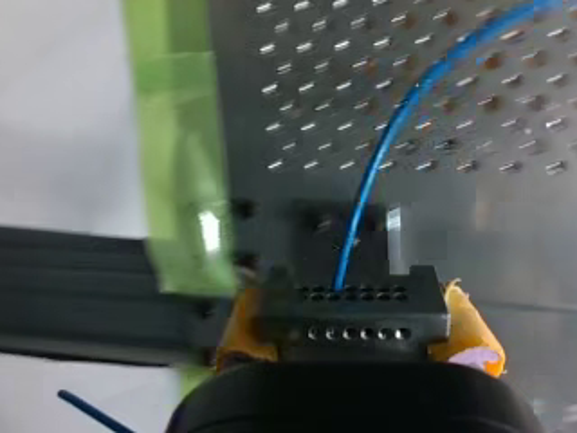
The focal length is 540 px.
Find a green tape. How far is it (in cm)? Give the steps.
Location: (181, 181)
Endpoints: (140, 152), (223, 144)
Apparent size = sqrt((223 - 140)^2 + (152 - 144)^2) = 83 px
Actual size ≈ 4.9 cm
Distance = focal length * actual size / apparent size = 540 * 4.9 / 83 = 31.9 cm
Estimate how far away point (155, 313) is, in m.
0.336
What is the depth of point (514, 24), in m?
0.251
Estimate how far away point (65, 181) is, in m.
0.324
